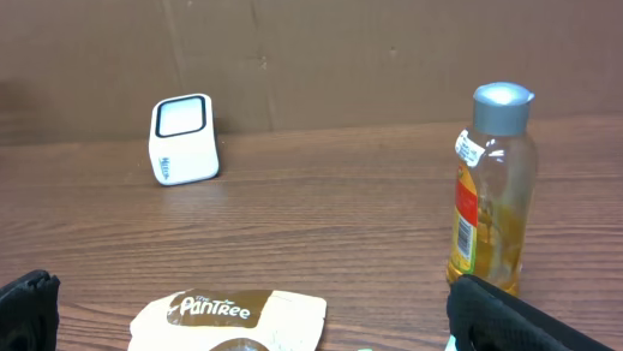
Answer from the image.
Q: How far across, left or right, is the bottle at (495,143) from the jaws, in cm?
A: 14.3 centimetres right
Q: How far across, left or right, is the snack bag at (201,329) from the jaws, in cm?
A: 4.4 centimetres left
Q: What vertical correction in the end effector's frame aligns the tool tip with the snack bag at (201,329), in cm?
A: 15.5 centimetres down
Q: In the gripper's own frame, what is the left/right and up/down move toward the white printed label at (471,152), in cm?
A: 13.3 centimetres right / 3.4 centimetres down
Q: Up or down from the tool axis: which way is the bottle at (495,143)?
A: down
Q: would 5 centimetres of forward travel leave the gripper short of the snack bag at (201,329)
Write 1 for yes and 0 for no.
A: 1
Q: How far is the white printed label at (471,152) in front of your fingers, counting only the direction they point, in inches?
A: 6.1 inches
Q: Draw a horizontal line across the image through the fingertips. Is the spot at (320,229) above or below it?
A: above
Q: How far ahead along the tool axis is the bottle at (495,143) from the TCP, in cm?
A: 15.0 centimetres
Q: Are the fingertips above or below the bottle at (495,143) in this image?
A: below
